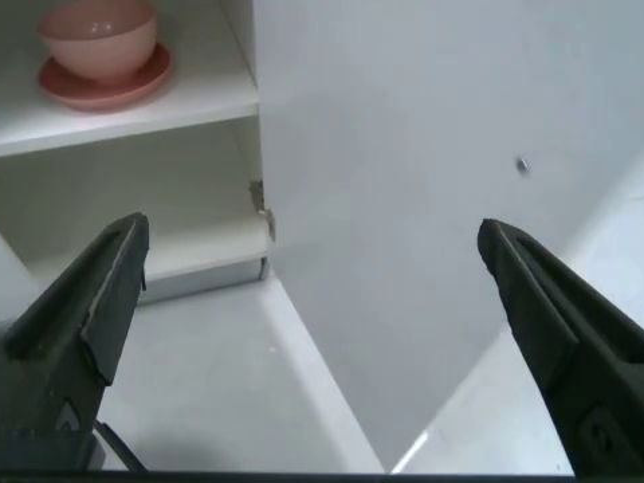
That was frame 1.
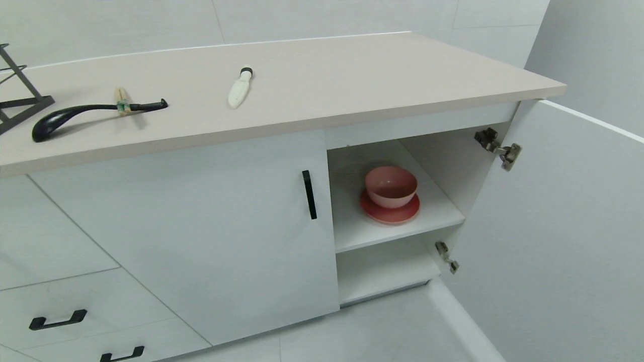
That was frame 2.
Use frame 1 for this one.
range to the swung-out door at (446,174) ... 283 mm
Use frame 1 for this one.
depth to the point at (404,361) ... 423 mm
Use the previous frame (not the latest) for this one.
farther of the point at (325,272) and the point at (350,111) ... the point at (325,272)
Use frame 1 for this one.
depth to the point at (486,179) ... 255 mm
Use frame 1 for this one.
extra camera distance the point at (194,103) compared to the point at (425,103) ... 249 mm
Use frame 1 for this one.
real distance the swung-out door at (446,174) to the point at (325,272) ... 269 mm
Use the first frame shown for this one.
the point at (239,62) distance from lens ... 595 mm
